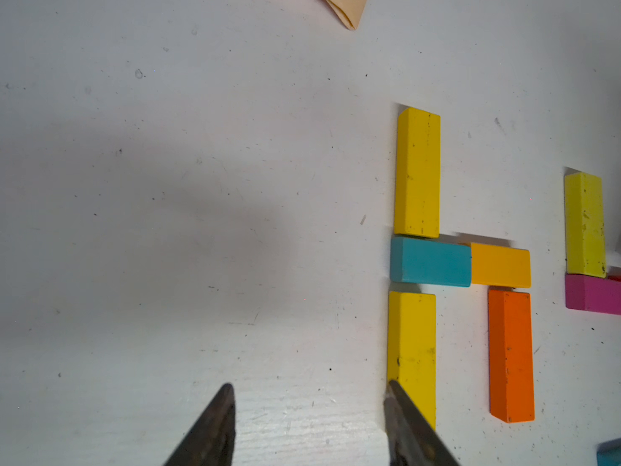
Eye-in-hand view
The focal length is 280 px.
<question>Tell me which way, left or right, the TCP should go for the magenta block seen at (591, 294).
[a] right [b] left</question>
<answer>a</answer>
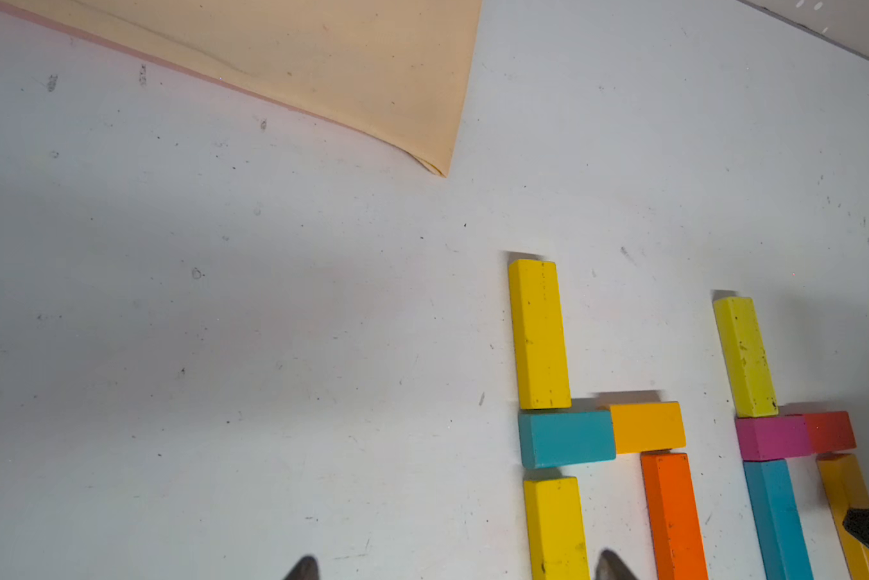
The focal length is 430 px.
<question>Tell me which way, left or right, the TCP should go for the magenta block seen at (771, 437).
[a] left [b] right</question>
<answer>b</answer>
